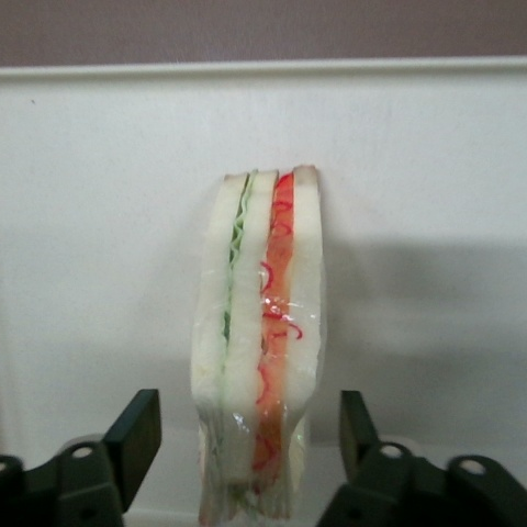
Prompt: The small triangular wedge sandwich located at (260, 340) within 1 centimeter of the fingers' ends? Return a boolean.
Response: false

